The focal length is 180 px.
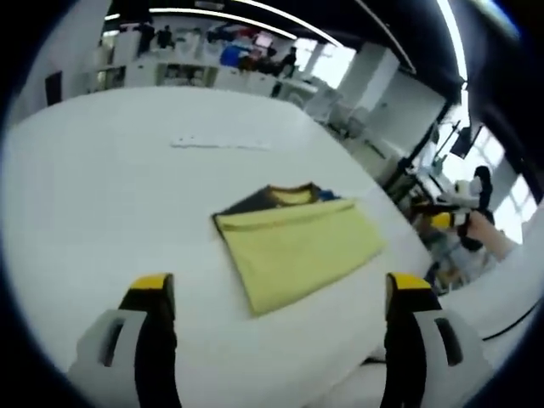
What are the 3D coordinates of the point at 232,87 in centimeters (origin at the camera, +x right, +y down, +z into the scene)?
(-58.0, -141.0, 188.4)

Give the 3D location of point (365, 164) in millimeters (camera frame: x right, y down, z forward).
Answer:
(1653, -681, 3115)

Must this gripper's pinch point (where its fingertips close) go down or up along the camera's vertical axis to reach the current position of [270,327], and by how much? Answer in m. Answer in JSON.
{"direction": "down", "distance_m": 0.125}

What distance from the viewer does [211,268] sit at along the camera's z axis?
23.6cm

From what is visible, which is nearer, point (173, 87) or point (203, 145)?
point (203, 145)

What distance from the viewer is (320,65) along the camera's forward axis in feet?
14.157

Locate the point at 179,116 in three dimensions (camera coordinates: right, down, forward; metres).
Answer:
(-0.329, -0.277, 0.489)

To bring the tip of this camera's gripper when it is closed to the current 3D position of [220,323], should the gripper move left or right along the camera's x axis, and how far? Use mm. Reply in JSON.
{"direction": "left", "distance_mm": 73}

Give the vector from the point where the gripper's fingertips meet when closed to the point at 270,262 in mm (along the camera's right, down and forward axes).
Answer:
(-11, 49, 155)

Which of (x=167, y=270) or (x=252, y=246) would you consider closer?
(x=167, y=270)

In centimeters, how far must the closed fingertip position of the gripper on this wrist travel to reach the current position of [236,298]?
13.8

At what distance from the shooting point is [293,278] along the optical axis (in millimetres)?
273

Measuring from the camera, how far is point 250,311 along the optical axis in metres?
0.212

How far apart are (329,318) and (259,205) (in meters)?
0.245

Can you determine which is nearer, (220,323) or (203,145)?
(220,323)

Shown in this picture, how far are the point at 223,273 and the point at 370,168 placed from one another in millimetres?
3409

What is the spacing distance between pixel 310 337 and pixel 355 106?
4367mm

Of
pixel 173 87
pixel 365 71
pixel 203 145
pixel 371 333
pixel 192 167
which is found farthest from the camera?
pixel 365 71

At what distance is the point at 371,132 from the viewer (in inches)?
166.80

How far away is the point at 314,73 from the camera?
177.02 inches

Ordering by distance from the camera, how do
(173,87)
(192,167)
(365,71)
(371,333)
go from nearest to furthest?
(371,333) → (192,167) → (173,87) → (365,71)

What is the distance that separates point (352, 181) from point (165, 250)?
59.3 cm

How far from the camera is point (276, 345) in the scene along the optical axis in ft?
0.613

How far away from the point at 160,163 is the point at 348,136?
357.7 cm

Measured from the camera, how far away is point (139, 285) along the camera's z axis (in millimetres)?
65

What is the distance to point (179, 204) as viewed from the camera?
0.286 meters

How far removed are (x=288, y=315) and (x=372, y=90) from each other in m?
4.628
